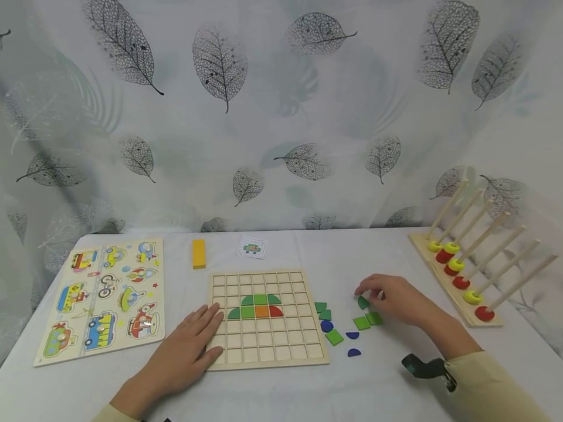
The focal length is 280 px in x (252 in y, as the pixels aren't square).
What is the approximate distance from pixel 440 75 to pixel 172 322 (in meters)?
0.734

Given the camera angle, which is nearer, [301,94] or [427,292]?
[301,94]

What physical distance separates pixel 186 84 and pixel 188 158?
0.555 ft

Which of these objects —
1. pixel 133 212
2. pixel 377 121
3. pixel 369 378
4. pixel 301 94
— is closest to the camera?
pixel 369 378

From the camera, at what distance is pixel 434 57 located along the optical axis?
544 mm

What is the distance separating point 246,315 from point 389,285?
281 millimetres

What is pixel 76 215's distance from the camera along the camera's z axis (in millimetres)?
643

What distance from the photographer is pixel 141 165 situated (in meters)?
0.616

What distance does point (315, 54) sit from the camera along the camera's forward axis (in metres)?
0.515

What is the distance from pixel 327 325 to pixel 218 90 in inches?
21.62

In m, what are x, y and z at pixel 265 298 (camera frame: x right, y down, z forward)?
(-0.036, 0.208, 0.594)

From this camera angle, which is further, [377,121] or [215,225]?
[215,225]

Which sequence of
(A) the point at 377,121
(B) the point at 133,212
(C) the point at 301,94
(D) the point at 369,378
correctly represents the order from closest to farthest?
(D) the point at 369,378 → (C) the point at 301,94 → (A) the point at 377,121 → (B) the point at 133,212

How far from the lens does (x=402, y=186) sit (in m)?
0.762

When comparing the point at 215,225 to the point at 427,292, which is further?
the point at 215,225

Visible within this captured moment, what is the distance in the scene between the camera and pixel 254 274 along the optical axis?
64.4 cm

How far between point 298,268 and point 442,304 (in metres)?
0.307

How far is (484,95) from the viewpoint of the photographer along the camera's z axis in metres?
0.635

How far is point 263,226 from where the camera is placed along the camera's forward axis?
2.514 ft

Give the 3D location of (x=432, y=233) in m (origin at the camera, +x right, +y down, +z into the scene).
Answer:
(0.390, 0.065, 0.777)

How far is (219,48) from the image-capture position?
476 millimetres

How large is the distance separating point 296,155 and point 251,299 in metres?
0.370

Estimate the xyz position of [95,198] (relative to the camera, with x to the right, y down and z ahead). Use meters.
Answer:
(-0.463, -0.034, 0.644)
